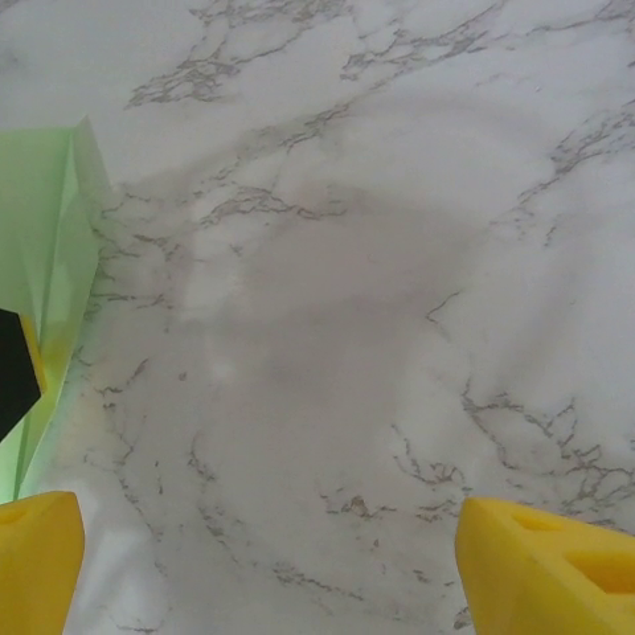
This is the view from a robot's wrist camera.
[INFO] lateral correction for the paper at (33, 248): left
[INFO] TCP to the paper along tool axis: 17.6 cm
